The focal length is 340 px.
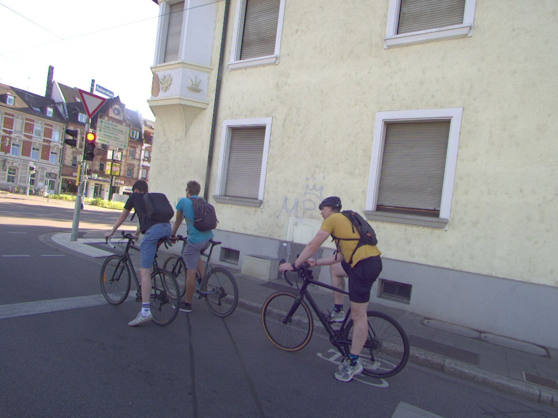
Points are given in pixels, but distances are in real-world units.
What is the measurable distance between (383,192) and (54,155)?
60.9 metres

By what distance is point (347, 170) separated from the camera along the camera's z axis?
7090mm

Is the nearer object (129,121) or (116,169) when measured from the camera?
(116,169)

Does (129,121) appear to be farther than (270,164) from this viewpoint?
Yes

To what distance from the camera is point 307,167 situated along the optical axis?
759 cm

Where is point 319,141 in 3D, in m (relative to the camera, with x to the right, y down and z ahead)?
(0.88, -1.41, 7.49)

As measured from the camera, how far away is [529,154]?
5518mm

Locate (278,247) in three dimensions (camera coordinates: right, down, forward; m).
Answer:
(0.00, 0.84, 7.76)

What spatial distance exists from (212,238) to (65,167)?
60.8 metres

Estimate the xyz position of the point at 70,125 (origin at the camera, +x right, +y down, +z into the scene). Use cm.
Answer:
(-3325, -1286, 5572)

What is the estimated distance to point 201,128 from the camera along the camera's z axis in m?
9.39

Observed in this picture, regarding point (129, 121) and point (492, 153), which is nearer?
point (492, 153)

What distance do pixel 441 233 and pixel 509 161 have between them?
5.10 feet

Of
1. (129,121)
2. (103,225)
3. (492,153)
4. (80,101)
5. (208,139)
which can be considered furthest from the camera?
(129,121)

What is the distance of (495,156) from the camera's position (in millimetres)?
5742

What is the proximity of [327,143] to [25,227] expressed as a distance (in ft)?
36.6

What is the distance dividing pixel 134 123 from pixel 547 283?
72.5 metres

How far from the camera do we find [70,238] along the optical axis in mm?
10844

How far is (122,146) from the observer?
11129 millimetres

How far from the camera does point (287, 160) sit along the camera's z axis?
7891 mm

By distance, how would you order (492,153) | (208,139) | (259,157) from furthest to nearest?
(208,139)
(259,157)
(492,153)

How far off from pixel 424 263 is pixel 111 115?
65.2 meters

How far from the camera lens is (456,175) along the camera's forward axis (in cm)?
602
